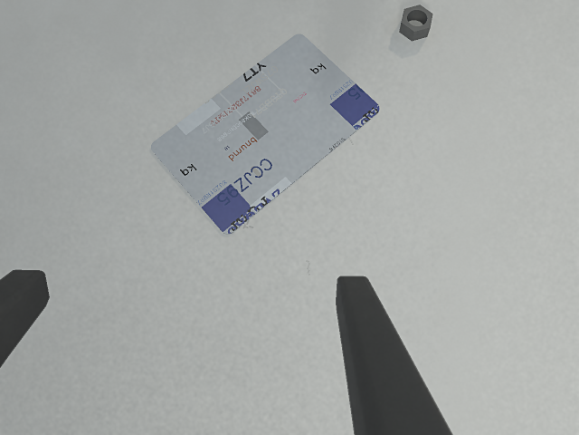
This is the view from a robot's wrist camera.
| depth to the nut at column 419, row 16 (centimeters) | 23.5 |
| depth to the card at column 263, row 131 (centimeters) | 22.2 |
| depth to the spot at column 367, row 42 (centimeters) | 23.5 |
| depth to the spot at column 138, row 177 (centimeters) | 21.9 |
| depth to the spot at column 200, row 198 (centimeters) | 21.3 |
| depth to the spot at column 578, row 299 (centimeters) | 19.5 |
